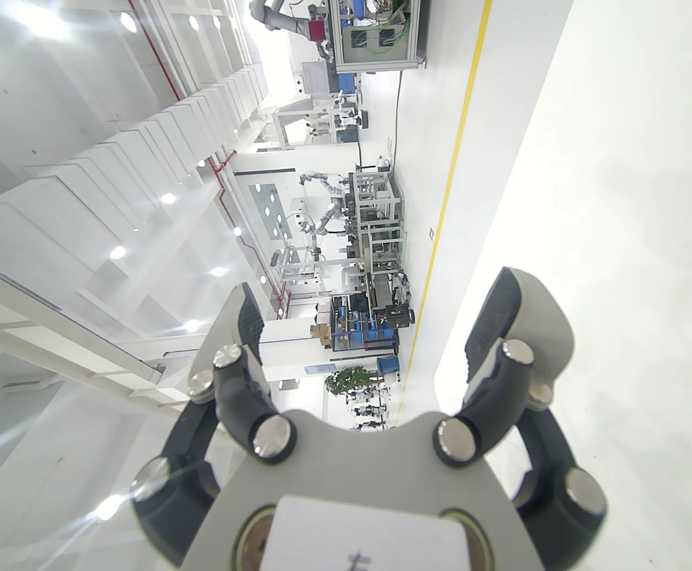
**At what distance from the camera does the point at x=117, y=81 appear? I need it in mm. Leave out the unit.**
3685

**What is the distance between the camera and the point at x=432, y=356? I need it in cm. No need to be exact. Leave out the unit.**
333

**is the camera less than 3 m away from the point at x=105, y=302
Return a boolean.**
false

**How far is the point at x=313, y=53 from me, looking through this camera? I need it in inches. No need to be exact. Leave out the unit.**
224

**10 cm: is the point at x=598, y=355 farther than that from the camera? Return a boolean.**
true

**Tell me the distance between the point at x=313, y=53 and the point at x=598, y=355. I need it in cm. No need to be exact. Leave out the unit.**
766

